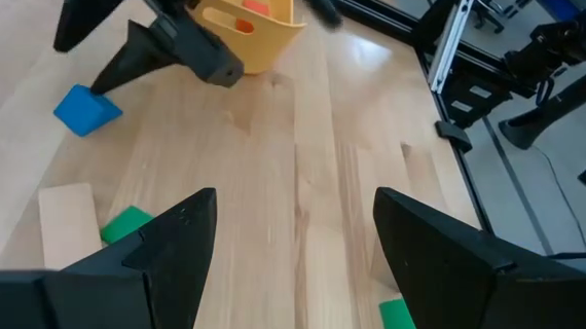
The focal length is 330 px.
[INFO] the blue block at (86, 110) grasp width: 3.2 cm
[INFO] the blue block at (86, 110)-the yellow plastic bin closer to camera: The blue block
